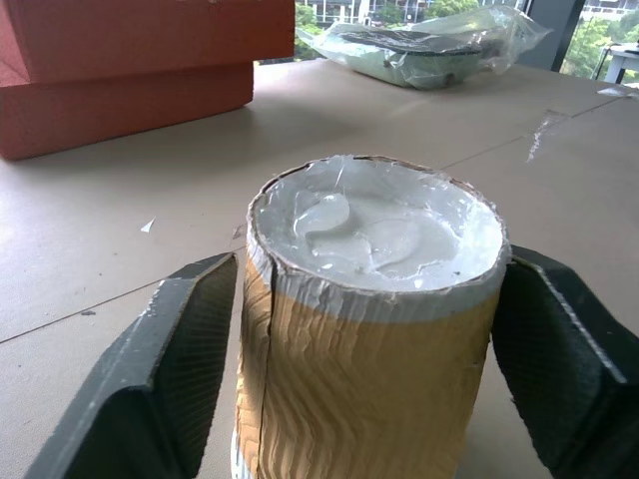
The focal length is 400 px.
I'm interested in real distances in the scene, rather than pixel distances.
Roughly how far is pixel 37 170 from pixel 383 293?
0.29 metres

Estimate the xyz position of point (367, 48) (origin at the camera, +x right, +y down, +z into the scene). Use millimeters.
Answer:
(66, -265, 543)

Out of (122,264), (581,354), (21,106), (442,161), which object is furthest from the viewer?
(442,161)

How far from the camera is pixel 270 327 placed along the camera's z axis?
0.07m

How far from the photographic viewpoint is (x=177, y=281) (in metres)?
0.08

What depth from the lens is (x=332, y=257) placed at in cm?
7.7

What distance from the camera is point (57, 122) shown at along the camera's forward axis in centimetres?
27.4

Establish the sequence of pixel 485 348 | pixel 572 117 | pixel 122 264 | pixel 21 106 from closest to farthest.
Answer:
pixel 485 348 → pixel 122 264 → pixel 21 106 → pixel 572 117

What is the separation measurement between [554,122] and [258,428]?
0.49 metres

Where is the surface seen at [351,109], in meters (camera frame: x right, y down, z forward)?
(0.035, -0.144, 0.432)

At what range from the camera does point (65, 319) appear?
0.525ft

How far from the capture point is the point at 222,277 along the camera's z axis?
0.301ft

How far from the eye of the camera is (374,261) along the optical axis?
77 mm

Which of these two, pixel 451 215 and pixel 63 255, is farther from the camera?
pixel 63 255

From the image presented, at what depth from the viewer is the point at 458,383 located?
77 millimetres

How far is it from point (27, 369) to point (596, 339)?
6.63 inches

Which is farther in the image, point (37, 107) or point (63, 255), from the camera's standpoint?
point (37, 107)

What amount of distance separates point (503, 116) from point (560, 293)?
44.7 centimetres

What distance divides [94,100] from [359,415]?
0.992 feet

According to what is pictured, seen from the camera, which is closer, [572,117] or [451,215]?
[451,215]

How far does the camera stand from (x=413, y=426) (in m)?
0.07

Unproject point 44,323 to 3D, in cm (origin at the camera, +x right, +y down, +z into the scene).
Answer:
(-11.0, 3.3, 15.7)
